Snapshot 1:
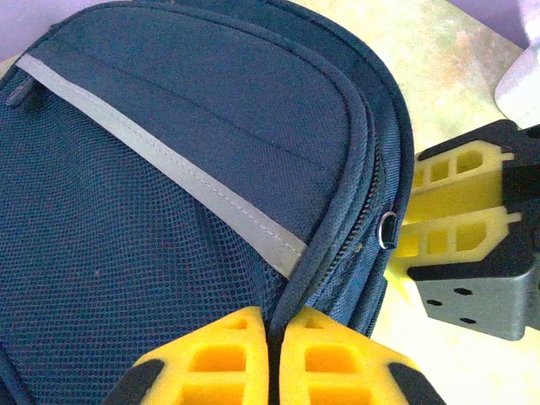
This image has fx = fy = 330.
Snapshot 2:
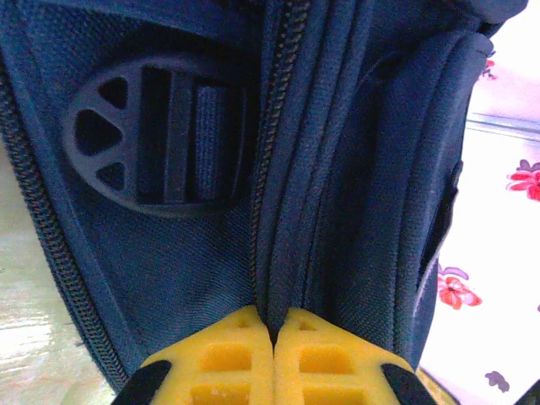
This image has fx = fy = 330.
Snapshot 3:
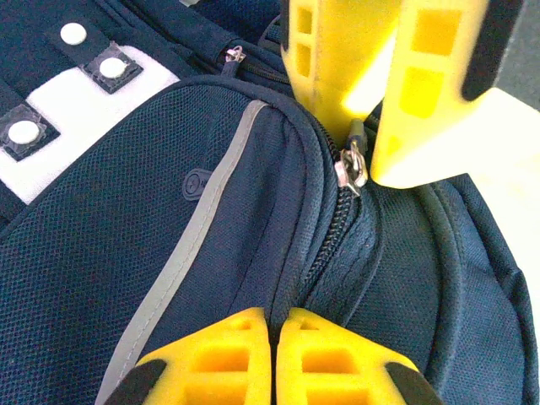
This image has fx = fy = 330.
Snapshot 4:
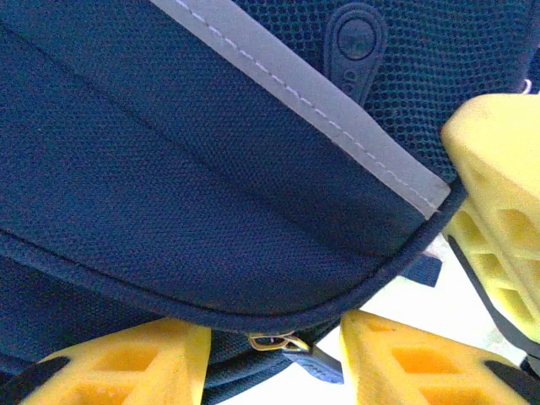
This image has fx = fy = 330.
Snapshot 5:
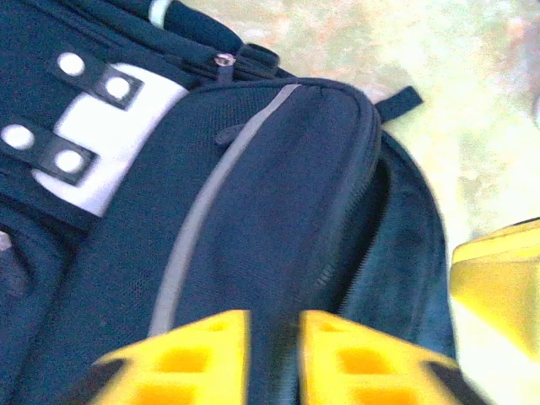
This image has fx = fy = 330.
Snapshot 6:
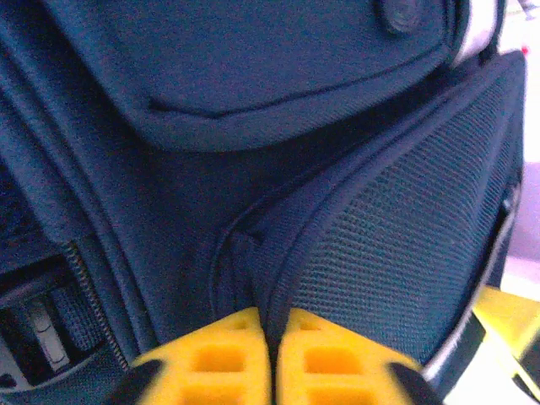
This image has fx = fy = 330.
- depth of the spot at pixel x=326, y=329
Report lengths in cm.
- About 7.6 cm.
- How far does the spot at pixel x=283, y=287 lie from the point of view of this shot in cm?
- Around 7.8 cm.
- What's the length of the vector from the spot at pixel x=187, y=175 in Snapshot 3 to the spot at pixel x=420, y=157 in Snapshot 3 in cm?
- 9.7 cm or so.
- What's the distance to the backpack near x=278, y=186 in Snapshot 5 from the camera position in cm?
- It's 11.5 cm away.
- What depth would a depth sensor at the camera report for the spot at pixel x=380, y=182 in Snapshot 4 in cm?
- 7.6 cm or so.
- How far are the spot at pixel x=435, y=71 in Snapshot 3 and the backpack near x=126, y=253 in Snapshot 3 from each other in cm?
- ~13.2 cm
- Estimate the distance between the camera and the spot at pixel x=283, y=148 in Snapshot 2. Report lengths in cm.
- Roughly 7.1 cm from the viewpoint.
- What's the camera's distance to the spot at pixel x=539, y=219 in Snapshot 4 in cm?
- It's 6.6 cm away.
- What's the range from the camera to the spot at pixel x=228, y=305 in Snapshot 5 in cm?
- Its depth is about 9.8 cm.
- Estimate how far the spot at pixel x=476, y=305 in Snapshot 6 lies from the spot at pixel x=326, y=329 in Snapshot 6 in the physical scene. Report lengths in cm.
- That's roughly 16.5 cm.
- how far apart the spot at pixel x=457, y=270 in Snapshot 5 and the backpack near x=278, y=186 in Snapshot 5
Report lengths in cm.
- Best guess: 7.7 cm.
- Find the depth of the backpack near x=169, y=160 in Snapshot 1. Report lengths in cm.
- Estimated at 13.2 cm.
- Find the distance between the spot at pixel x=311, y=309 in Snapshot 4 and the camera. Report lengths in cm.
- I'd say 7.8 cm.
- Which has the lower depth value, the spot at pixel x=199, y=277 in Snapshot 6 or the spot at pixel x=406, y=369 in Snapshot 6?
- The nearer one is the spot at pixel x=406, y=369 in Snapshot 6.
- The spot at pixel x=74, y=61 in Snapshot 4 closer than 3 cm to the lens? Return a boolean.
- false
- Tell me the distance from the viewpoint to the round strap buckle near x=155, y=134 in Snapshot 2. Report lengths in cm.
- 7.9 cm or so.
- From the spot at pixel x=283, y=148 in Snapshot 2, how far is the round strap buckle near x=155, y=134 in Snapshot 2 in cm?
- About 3.2 cm.
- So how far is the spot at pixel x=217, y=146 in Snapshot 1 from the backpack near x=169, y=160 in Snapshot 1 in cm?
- Estimated: 2.1 cm.
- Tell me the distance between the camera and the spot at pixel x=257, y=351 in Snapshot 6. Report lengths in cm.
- I'd say 6.7 cm.
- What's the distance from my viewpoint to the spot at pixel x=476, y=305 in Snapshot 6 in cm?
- Close to 19.5 cm.
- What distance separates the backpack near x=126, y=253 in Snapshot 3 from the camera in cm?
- Around 14.3 cm.
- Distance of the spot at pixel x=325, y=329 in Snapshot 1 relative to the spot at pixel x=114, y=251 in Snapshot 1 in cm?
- It's about 11.0 cm.
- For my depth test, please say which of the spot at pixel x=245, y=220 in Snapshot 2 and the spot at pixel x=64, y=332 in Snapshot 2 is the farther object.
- The spot at pixel x=64, y=332 in Snapshot 2, by depth.
